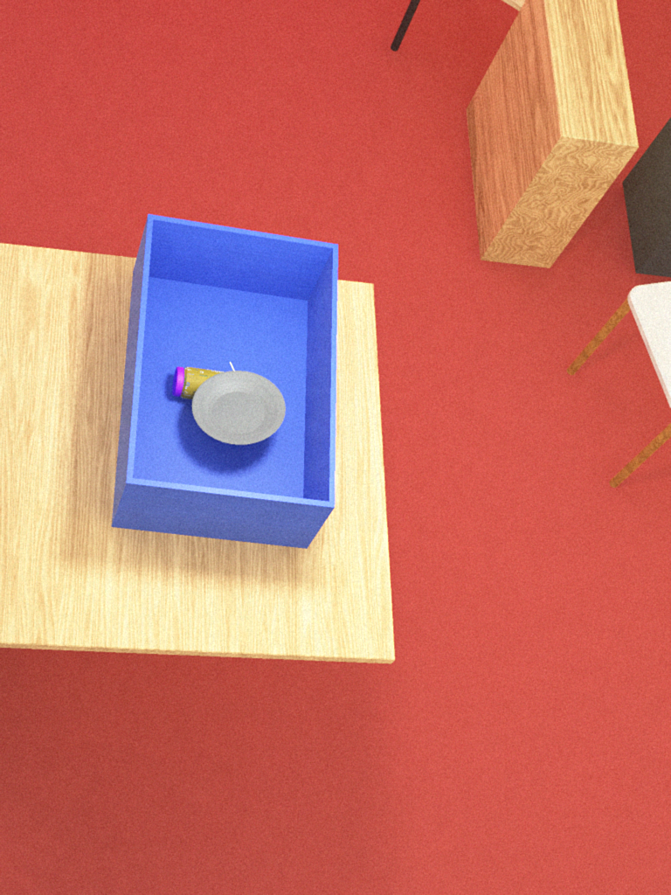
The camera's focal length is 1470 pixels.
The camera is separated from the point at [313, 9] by 483 cm.
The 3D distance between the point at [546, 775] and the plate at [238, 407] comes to 152 cm.
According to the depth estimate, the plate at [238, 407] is 301 cm from the camera.
